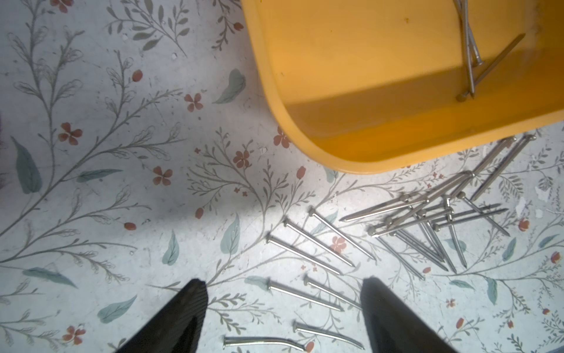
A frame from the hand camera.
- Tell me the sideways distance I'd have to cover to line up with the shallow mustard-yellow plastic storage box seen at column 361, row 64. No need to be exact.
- Right: 2 inches.
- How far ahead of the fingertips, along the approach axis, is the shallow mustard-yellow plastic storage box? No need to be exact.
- 4 inches.
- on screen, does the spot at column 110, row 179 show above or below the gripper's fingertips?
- Above.
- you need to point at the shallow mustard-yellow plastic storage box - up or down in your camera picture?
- Up.
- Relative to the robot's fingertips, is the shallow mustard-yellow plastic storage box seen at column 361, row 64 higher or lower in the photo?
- Higher.
